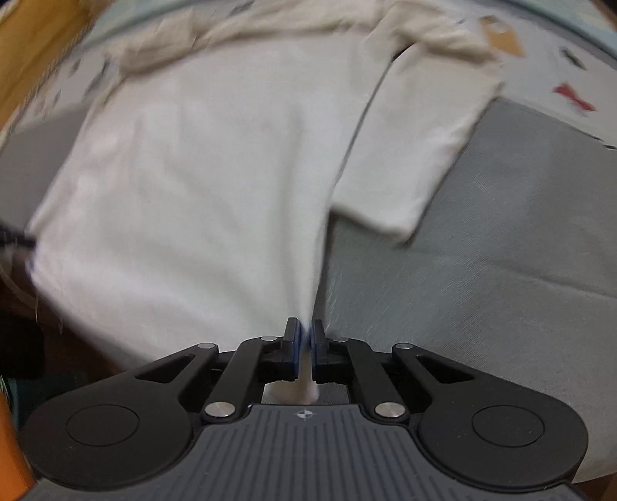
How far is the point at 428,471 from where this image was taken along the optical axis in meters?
0.038

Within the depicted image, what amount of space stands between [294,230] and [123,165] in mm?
239

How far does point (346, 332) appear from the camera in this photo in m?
0.191

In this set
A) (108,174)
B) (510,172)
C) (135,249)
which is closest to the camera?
(510,172)

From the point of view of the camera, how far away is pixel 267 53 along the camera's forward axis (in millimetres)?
313

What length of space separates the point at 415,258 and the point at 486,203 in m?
0.082

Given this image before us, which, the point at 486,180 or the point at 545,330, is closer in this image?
the point at 545,330

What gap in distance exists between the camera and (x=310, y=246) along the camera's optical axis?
21.1 cm

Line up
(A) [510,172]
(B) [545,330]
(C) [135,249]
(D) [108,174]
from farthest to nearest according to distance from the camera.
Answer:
1. (D) [108,174]
2. (C) [135,249]
3. (A) [510,172]
4. (B) [545,330]

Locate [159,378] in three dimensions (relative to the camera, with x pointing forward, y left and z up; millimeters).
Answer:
(72, 42, -35)

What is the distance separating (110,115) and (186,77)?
0.150 metres

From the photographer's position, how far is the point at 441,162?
21.8 cm

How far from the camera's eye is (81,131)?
36.7cm

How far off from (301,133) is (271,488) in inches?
10.43

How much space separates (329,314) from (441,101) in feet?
0.772

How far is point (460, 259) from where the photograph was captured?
0.192 meters

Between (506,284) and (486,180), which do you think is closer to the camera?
(506,284)

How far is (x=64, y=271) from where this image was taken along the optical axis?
0.258m

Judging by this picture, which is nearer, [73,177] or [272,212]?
[272,212]

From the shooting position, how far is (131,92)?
14.20 inches

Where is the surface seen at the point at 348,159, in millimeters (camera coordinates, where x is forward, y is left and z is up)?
(233, -37, 84)

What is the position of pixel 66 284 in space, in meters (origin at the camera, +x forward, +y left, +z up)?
(0.250, 0.272, -0.029)

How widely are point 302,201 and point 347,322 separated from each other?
0.099 metres
